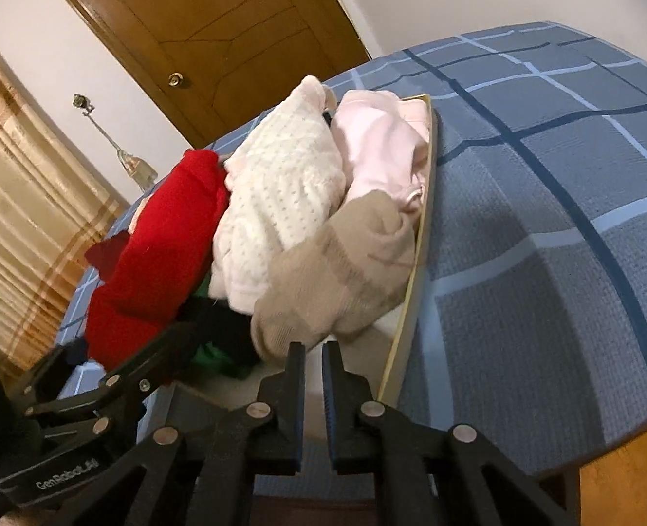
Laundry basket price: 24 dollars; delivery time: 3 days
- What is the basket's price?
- 24 dollars
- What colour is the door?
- The door is brown.
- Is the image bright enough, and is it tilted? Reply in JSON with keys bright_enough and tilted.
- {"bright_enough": true, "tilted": true}
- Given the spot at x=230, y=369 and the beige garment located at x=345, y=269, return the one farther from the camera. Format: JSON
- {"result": "spot at x=230, y=369"}
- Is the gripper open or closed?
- The gripper is open, with a gap between its fingertips.
